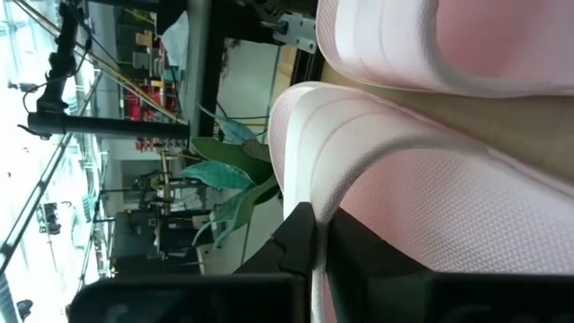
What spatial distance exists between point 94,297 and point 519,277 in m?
0.052

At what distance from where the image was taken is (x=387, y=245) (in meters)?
0.071

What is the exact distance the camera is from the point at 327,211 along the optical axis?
0.089m

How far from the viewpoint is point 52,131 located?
0.686 metres

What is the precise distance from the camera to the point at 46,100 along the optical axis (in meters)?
0.681

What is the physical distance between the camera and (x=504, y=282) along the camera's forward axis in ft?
0.114

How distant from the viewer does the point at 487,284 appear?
35 millimetres

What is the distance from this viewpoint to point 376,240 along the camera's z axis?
0.073m

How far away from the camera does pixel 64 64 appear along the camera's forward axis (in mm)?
729

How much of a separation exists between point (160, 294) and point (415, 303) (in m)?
0.034

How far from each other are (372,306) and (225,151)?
317mm

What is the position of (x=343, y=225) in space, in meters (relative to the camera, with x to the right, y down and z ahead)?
(0.015, 0.017, 0.084)

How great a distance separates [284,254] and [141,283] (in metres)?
0.036

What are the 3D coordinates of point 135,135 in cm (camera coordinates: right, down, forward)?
(-43.4, -8.4, 81.7)

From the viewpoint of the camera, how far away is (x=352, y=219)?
0.088m

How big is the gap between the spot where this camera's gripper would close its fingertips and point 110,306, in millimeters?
81

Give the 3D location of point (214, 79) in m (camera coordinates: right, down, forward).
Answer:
(-0.213, -0.244, 0.828)
